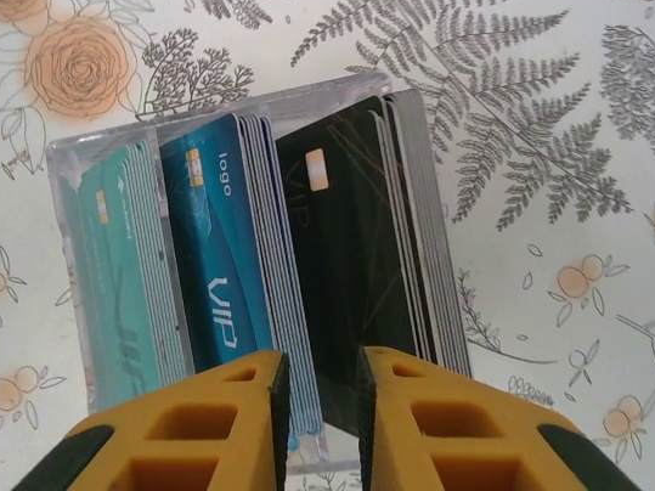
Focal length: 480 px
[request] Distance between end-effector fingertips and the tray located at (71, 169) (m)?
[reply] Roughly 0.141 m.
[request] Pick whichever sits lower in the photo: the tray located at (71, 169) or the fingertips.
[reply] The fingertips.
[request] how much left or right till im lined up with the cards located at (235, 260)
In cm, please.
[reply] 2.4 cm to the left.
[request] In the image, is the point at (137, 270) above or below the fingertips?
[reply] Above.
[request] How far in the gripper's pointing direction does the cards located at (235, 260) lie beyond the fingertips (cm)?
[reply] Roughly 4.1 cm.
